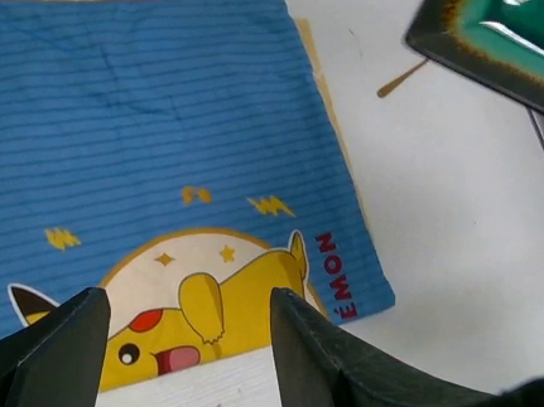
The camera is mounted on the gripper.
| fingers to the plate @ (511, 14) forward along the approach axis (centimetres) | 21.7 |
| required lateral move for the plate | right |
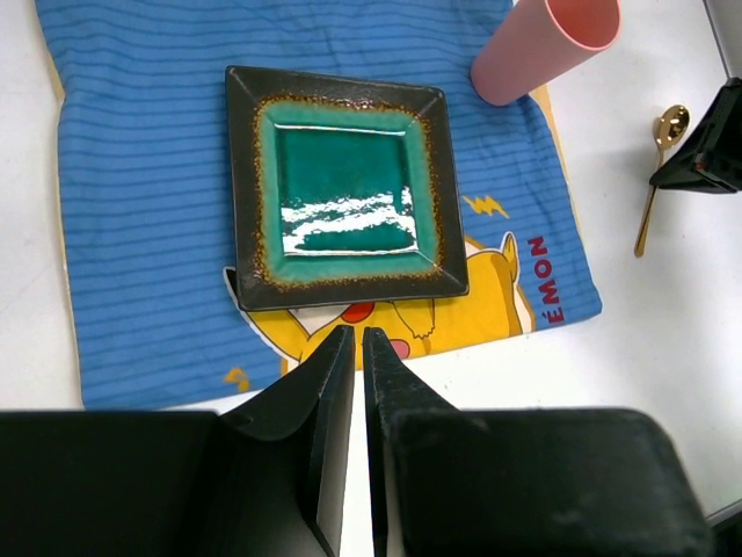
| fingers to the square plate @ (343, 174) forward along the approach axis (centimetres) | 25.4 |
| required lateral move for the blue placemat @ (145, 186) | left |
